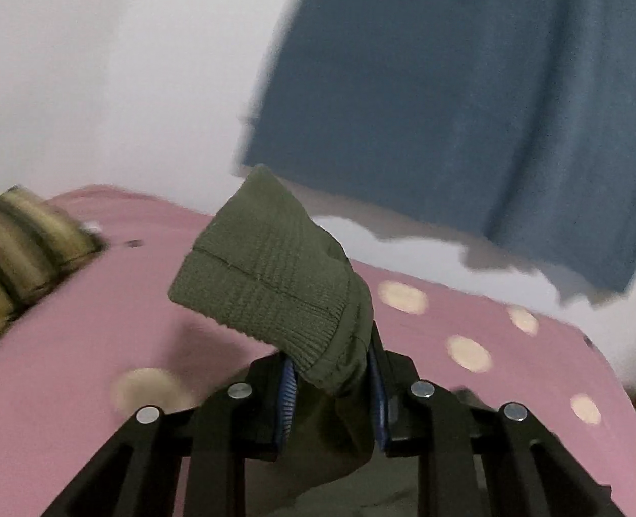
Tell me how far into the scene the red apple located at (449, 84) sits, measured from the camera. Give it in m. not in this picture
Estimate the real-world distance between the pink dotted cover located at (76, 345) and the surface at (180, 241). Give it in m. 0.337
